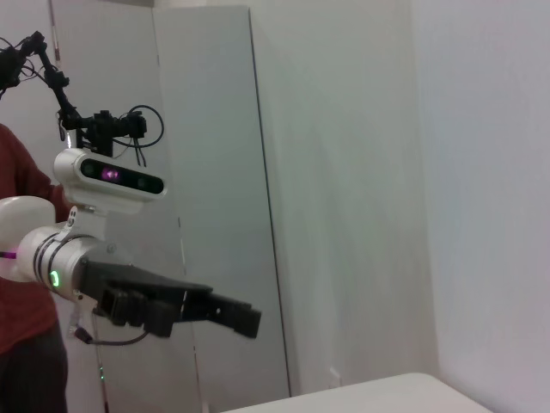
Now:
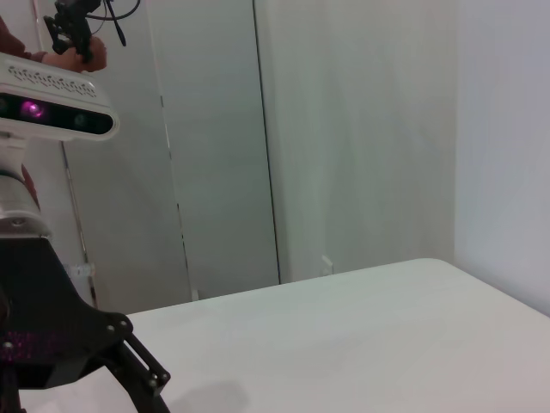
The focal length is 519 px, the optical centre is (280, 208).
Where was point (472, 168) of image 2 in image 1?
[445, 291]
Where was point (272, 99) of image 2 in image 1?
[280, 218]
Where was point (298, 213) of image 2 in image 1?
[306, 325]
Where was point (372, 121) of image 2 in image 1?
[368, 242]
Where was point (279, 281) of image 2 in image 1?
[289, 394]
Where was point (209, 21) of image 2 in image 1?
[223, 152]
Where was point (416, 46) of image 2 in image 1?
[400, 181]
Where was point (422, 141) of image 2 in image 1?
[411, 261]
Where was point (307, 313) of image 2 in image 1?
out of view
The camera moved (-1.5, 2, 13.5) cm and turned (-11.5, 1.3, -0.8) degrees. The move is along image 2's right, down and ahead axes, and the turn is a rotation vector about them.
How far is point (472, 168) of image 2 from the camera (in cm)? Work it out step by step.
In image 1: (445, 291)
Lens distortion: small
Without the rotation = (445, 291) rotated by (11.5, -1.3, 0.8) degrees = (430, 188)
Disparity in x = 430 - 472 = -42 px
Pixels from centre = 430 - 280 = 150 px
Depth = (focal length × move right - pixels from centre × move ahead) / disparity = (519 × (-1.5) - 150 × 13.5) / (-42) = (-778.5 - 2025) / (-42) = -2803.5 / (-42) = 66.8 cm
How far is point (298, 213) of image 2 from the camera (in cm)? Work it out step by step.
In image 1: (306, 325)
Lens distortion: small
Without the rotation = (306, 325) rotated by (11.5, -1.3, 0.8) degrees = (293, 219)
Disparity in y = 219 - 213 = 6 px, too small to triangulate
Depth ≈ 175.8 cm
